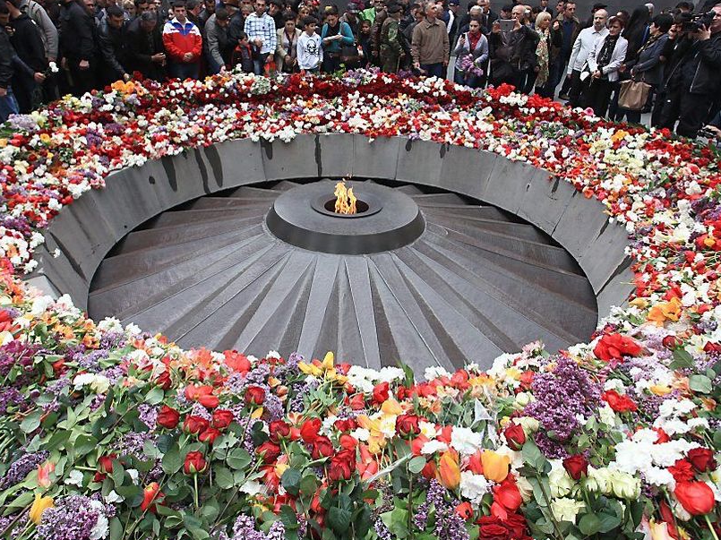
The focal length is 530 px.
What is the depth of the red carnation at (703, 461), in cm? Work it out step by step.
Opposite edges: (687, 459), (714, 459)
Real size ~ 12.1 cm
Size in the image = 714 - 687 = 27 px
Distance = focal length * real size / size in the image = 530 * 12.1 / 27 = 237.5 cm
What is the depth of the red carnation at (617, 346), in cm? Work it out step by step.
Opposite edges: (593, 352), (640, 346)
Real size ~ 31.4 cm
Size in the image = sqrt((640 - 593)**2 + (352 - 346)**2) = 47 px
Distance = focal length * real size / size in the image = 530 * 31.4 / 47 = 354.1 cm
